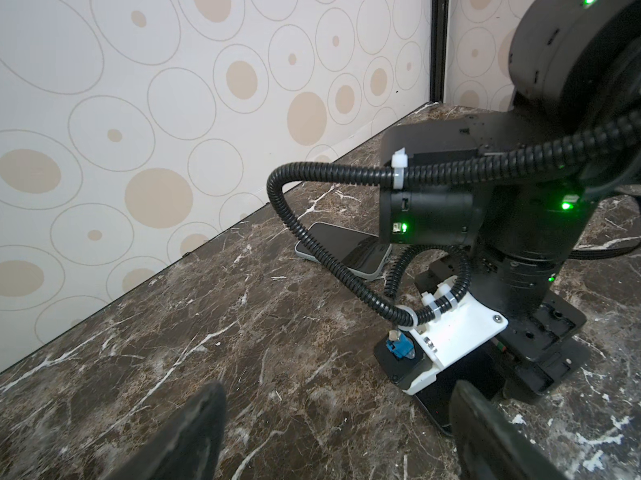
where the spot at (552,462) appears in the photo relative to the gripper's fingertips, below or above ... Below
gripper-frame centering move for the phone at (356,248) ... Right 0.032 meters and down 0.112 meters
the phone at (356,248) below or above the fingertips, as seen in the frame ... Above
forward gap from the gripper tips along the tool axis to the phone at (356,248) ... 0.311 meters
